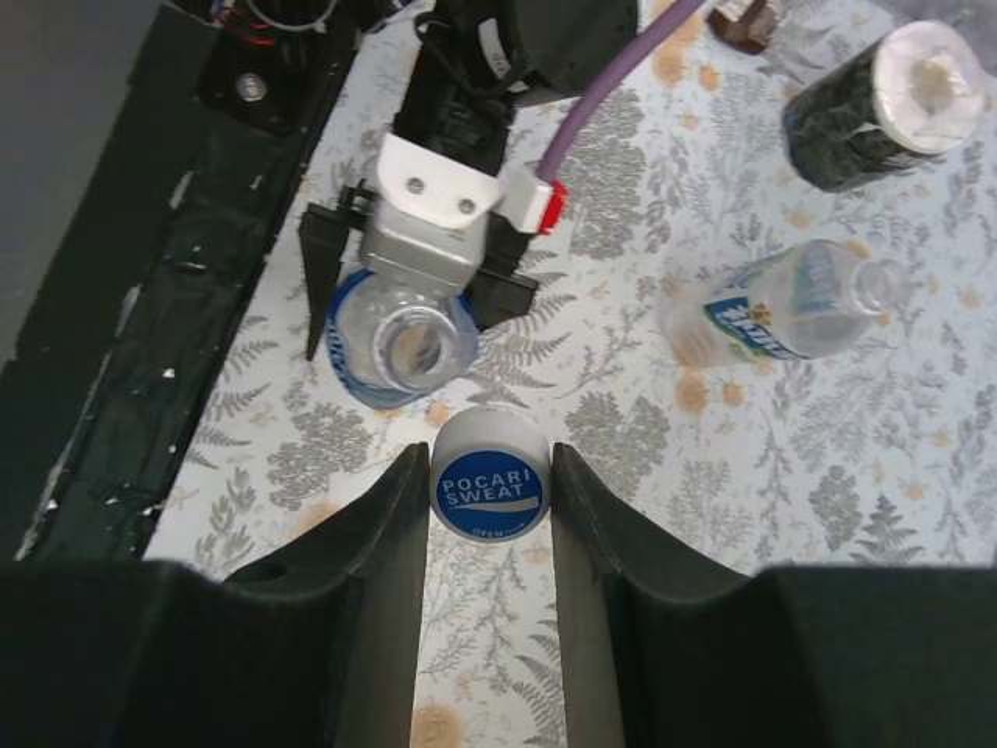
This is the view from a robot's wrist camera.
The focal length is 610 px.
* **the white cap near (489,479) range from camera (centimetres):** 14.0
